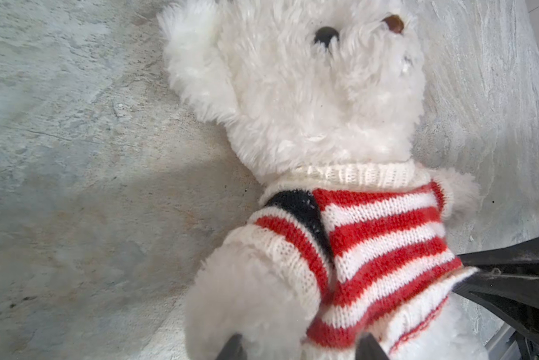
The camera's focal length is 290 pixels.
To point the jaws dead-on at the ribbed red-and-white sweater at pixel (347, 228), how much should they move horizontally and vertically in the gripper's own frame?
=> 2.1 cm right, 1.6 cm up
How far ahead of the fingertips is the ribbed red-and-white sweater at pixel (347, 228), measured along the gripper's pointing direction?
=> 3.9 cm
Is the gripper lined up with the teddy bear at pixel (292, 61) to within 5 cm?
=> no
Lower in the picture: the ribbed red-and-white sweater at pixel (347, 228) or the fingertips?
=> the fingertips
